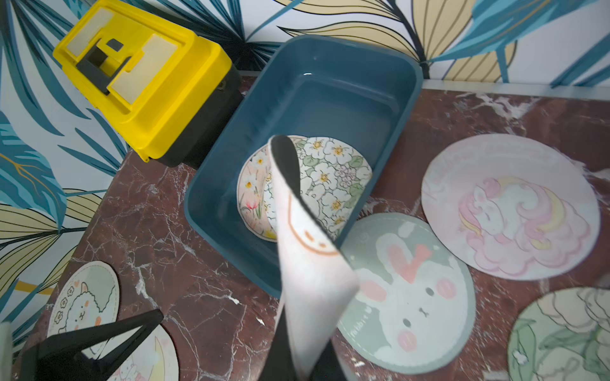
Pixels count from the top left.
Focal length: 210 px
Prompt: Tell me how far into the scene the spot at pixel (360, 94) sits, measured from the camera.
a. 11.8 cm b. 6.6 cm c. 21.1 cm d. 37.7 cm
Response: d

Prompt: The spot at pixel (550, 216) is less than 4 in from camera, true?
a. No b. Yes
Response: a

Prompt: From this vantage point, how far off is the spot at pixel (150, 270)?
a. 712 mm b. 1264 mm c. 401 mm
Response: c

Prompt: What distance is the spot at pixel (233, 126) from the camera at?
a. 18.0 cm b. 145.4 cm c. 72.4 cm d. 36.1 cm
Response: d

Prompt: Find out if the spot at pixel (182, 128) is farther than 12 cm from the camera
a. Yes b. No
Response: a

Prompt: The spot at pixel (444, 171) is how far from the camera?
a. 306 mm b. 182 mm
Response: a

